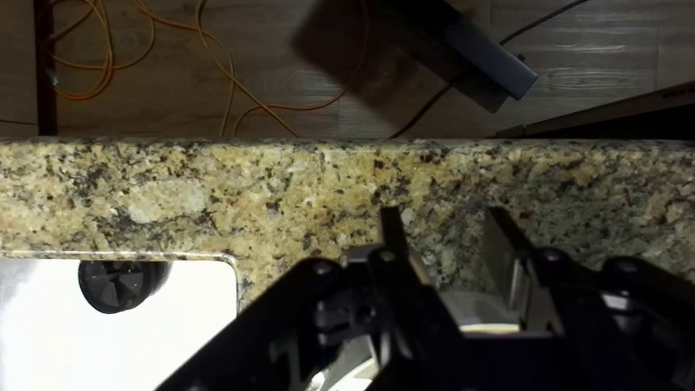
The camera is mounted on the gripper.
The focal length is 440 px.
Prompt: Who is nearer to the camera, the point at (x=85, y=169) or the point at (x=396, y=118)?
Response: The point at (x=85, y=169)

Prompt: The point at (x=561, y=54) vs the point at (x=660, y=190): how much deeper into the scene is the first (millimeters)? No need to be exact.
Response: Around 818 mm

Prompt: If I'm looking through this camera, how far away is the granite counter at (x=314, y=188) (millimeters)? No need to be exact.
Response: Around 339 mm

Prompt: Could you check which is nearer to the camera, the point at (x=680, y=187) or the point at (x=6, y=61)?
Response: The point at (x=680, y=187)

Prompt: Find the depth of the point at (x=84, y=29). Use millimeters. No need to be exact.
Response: Around 1219 mm

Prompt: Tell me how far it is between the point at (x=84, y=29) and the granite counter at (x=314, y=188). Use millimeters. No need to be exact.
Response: Around 1194 mm

